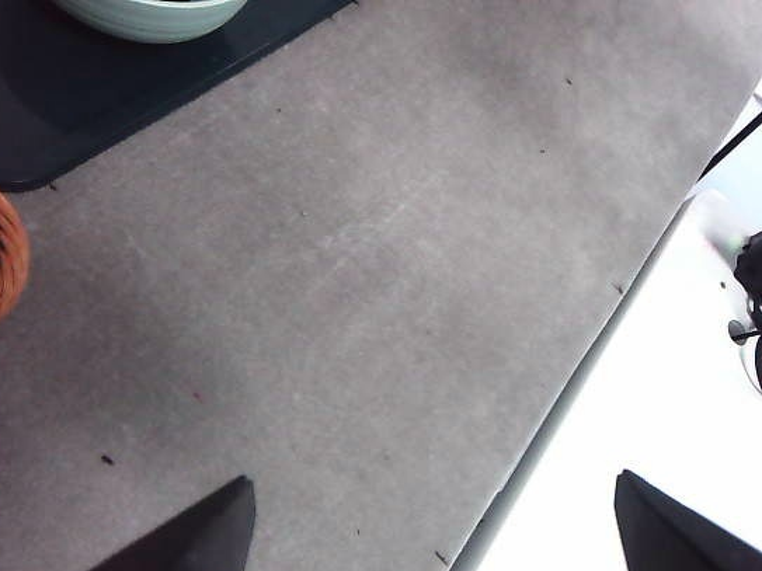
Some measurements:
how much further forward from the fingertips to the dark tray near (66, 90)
Around 20.7 cm
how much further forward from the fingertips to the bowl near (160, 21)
Around 20.6 cm
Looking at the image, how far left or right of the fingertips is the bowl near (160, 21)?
Left 12.2 cm
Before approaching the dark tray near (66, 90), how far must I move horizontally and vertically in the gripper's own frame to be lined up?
Left 16.9 cm; up 7.5 cm
